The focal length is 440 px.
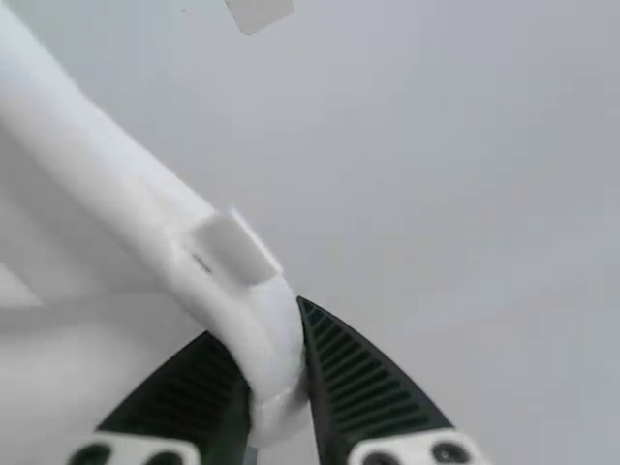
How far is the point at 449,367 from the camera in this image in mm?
306

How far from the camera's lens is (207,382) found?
0.093m

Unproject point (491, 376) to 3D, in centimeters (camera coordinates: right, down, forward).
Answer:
(12.1, 10.1, 30.9)

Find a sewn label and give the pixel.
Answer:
(228, 248)

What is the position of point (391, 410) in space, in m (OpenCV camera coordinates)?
(0.014, 0.035, 0.086)

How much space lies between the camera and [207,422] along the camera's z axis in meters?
0.084

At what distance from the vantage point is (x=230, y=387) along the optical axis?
9.5 cm

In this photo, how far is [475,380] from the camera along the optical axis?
309 millimetres

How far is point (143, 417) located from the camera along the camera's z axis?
81 millimetres

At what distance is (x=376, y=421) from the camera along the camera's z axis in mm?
84

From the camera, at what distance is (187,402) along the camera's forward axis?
0.087 m
